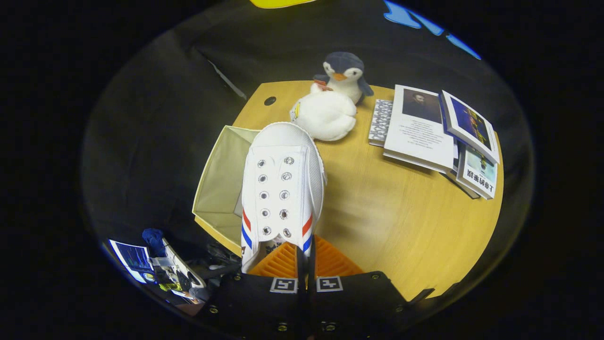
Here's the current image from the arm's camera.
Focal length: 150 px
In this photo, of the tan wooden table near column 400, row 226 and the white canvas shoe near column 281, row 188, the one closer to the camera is the white canvas shoe.
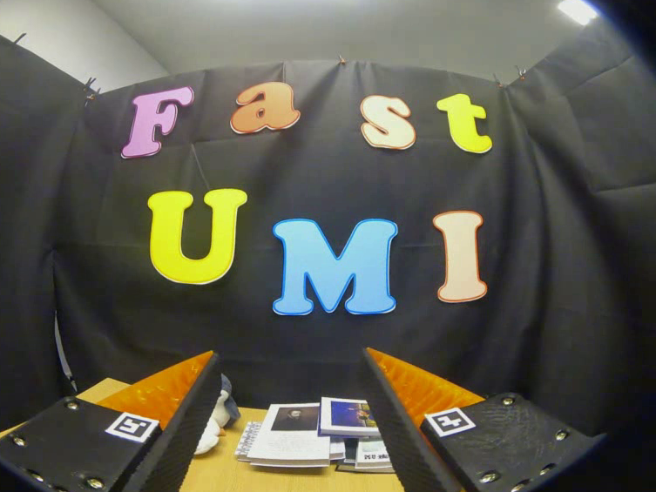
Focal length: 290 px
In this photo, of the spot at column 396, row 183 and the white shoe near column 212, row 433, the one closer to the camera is the white shoe near column 212, row 433.
